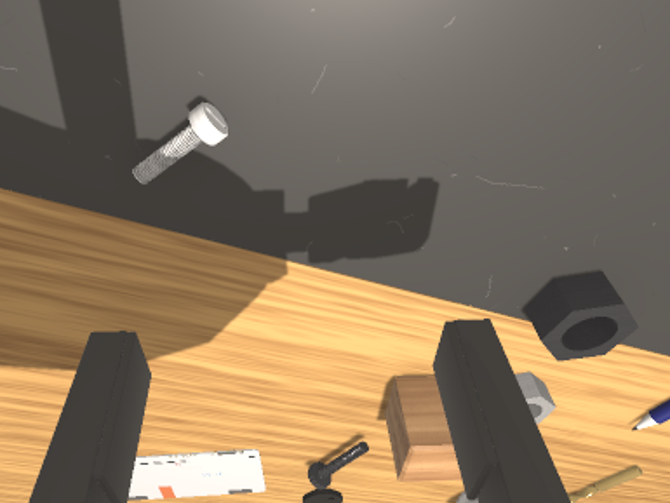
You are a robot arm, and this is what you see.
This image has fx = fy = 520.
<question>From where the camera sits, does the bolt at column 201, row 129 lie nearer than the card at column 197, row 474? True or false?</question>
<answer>True</answer>
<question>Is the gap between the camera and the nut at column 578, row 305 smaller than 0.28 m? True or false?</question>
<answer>True</answer>
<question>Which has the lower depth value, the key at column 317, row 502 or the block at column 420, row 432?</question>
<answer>block</answer>
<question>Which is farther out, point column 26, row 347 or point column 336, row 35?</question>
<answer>point column 26, row 347</answer>
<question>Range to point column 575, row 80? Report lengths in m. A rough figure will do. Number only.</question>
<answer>0.16</answer>
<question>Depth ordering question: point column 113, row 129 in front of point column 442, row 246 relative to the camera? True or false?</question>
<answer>True</answer>
